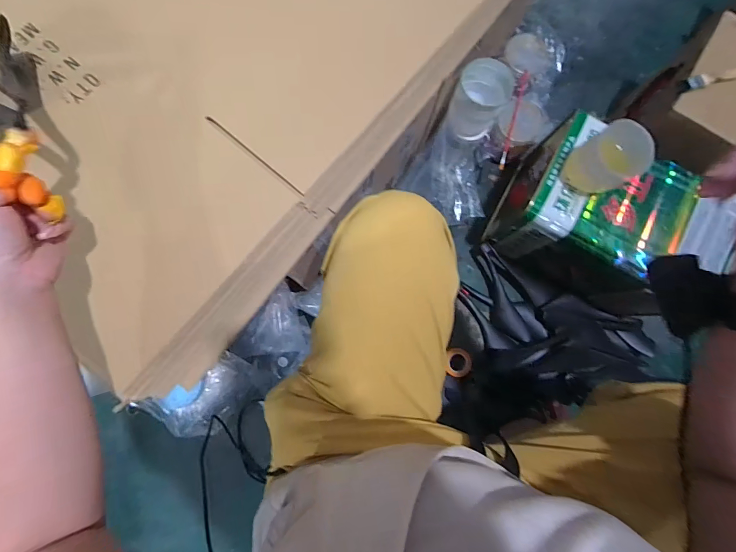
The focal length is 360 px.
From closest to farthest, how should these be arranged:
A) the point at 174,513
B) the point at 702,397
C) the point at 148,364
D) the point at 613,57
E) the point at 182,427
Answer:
the point at 702,397 < the point at 148,364 < the point at 182,427 < the point at 174,513 < the point at 613,57

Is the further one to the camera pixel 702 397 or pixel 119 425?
pixel 119 425

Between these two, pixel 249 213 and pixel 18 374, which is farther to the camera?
pixel 249 213

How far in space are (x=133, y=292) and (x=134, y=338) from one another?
52 mm

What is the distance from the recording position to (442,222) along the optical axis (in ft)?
1.37

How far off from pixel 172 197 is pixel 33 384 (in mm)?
242

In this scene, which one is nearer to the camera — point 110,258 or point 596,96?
point 110,258

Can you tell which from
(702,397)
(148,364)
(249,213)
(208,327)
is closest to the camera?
(702,397)

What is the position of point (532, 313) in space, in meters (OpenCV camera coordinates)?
(0.373, 0.085, 0.818)

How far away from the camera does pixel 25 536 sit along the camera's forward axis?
250 millimetres

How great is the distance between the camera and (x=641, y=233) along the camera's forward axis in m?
0.61

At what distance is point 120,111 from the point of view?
435 millimetres

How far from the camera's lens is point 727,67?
61.8 cm

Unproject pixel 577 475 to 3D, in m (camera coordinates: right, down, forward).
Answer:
(0.241, 0.229, 0.415)

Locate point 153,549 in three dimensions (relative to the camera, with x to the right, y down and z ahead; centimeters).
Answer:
(-42.3, 53.9, 71.3)

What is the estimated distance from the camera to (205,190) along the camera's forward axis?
0.47 m

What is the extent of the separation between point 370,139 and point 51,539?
1.593 feet

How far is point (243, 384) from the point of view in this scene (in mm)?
729

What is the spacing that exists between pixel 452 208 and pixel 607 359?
0.49m

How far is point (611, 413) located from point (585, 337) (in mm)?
364

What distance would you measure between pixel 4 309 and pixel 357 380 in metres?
0.31

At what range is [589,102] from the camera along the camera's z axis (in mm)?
947

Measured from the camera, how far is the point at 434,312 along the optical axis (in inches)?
16.16
